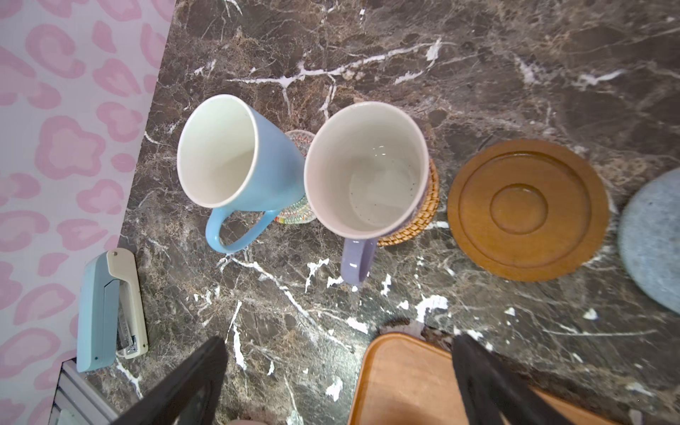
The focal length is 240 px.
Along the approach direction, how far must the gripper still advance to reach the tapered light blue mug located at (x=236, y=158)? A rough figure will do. Approx. 7 inches.
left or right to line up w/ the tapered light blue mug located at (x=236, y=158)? Looks like left.
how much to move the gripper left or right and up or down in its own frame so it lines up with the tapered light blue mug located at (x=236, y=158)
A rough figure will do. The gripper should go 4 inches to the left and 1 inch up.
